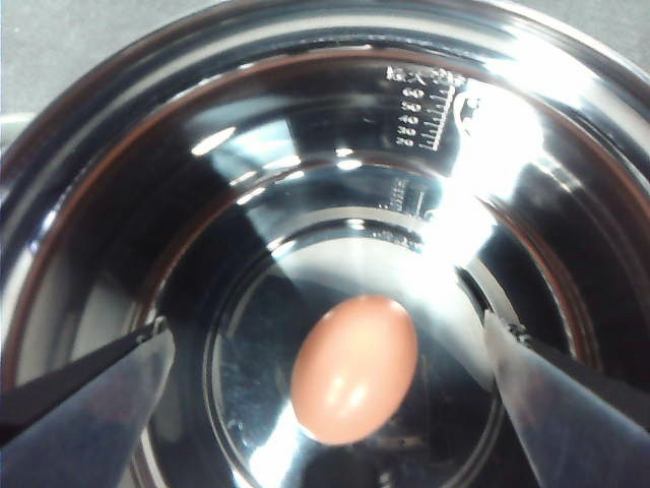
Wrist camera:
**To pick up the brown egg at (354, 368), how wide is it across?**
About 44 millimetres, judging by the image.

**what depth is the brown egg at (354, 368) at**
It's about 162 millimetres away.

